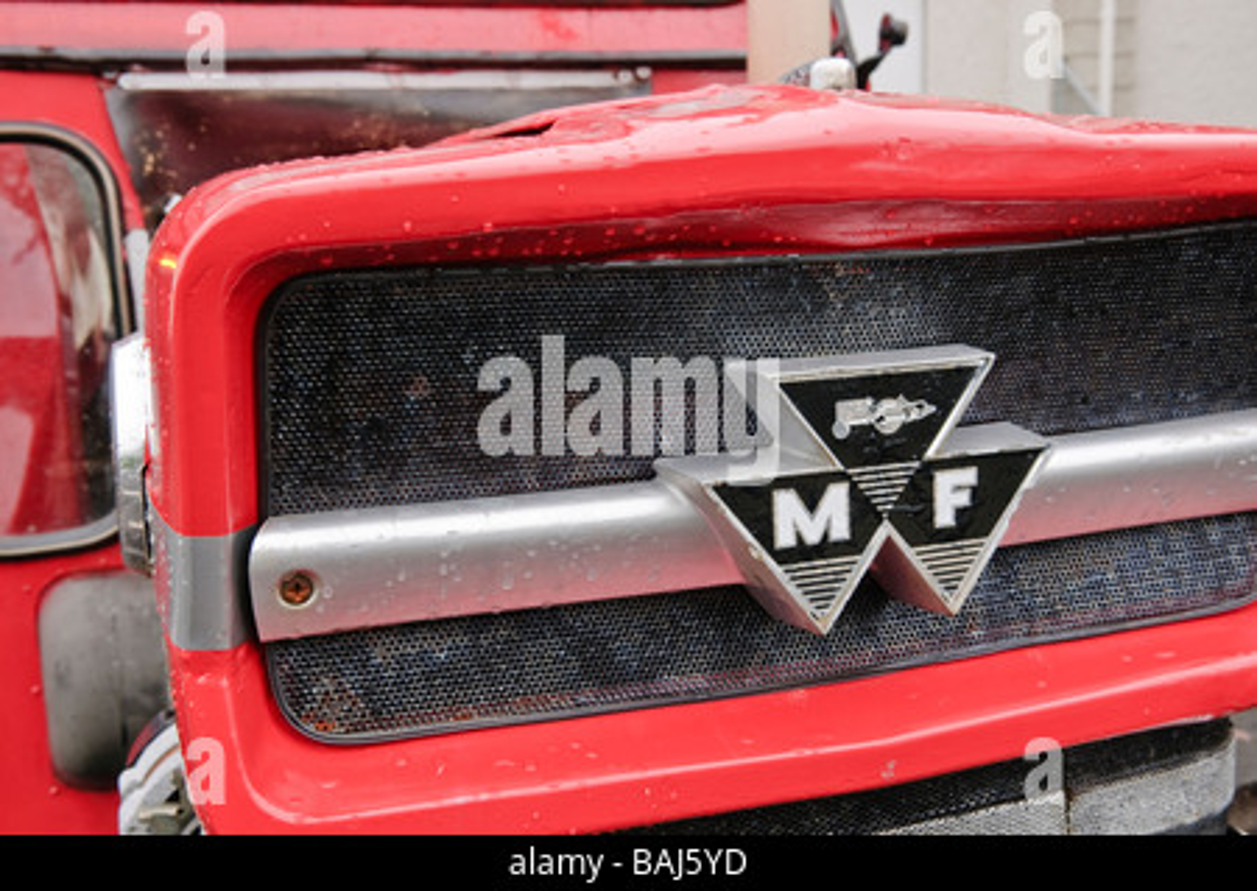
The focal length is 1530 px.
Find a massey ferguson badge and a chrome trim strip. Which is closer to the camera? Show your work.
Massey ferguson badge: at (867, 484), depth ≈ 82.9 cm
Chrome trim strip: at (392, 82), depth ≈ 123.1 cm
Comparison: 82.9 < 123.1
Answer: massey ferguson badge
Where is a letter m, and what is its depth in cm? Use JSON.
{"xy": [811, 520], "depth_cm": 81.8}
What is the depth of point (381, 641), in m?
0.83
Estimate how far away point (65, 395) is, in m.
1.12
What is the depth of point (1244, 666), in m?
0.93
